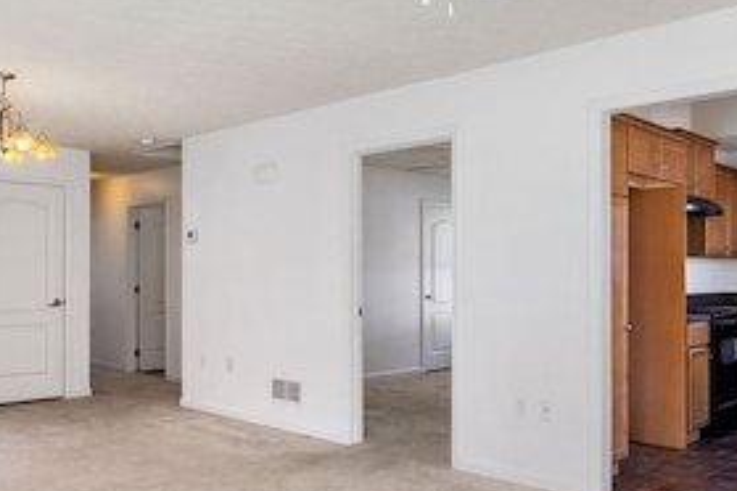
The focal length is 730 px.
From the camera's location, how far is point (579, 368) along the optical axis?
4.07 meters

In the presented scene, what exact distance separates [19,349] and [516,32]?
19.4ft

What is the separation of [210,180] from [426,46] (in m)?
3.23

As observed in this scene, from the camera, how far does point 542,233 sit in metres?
4.28

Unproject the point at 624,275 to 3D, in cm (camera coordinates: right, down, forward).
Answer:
(167, 21, 467)

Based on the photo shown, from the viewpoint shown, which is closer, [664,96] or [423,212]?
[664,96]

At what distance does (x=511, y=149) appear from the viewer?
4.47m

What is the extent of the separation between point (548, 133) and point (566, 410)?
1616 millimetres

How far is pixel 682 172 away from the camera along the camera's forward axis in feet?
17.5

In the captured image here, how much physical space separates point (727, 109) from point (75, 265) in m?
6.40

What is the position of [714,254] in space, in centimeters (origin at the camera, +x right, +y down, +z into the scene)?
(329, 10, 678)

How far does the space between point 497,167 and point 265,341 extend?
272cm

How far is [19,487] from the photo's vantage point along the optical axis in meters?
4.46

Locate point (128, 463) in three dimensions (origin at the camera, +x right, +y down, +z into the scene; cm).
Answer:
(-160, 148, 496)

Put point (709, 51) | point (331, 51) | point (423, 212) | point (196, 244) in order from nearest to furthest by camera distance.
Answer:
point (709, 51)
point (331, 51)
point (196, 244)
point (423, 212)

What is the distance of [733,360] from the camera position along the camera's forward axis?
18.4ft

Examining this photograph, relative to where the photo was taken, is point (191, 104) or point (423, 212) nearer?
point (191, 104)

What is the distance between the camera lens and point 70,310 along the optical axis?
7.75 meters

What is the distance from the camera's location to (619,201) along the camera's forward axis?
472 cm

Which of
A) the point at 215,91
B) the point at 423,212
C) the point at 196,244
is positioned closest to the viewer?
the point at 215,91

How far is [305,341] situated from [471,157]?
2113 mm

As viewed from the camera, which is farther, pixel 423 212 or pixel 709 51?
pixel 423 212

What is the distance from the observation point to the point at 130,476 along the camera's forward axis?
15.2ft
